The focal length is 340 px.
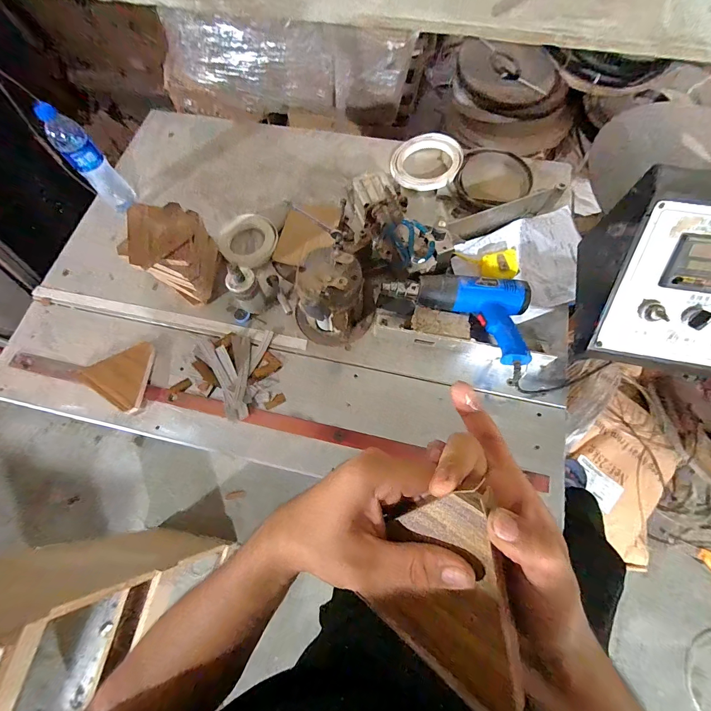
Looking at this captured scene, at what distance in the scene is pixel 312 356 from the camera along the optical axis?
0.692 m

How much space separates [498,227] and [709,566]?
4.888ft

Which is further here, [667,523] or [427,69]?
[427,69]

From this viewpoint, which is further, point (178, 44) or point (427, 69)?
point (427, 69)

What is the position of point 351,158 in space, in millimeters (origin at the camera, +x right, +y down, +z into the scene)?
(-11, -511, 888)

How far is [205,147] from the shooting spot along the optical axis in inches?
36.64

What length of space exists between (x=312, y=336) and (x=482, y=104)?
1.420 meters

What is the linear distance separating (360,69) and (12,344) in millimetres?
1412

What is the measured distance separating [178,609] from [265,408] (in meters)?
0.382

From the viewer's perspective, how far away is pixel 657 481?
1136 millimetres

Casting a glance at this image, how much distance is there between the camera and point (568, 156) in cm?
147.6

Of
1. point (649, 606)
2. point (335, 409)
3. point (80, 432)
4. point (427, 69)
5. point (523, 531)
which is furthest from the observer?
point (427, 69)

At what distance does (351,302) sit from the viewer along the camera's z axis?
60.9cm

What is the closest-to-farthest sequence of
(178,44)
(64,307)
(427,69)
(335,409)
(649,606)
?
(335,409)
(64,307)
(649,606)
(178,44)
(427,69)

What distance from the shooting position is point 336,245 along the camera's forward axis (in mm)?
604

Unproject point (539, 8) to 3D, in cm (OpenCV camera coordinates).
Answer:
(40.6, -76.7, 75.5)

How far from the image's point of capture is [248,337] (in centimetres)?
71.1

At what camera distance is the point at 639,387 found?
1244mm

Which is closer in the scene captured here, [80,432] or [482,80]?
[482,80]

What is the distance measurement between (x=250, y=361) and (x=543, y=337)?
0.592 metres

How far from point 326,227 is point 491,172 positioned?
1.784ft

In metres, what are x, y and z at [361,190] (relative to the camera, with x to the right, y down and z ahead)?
(0.014, -0.352, 0.730)

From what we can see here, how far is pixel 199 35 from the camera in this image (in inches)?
51.50
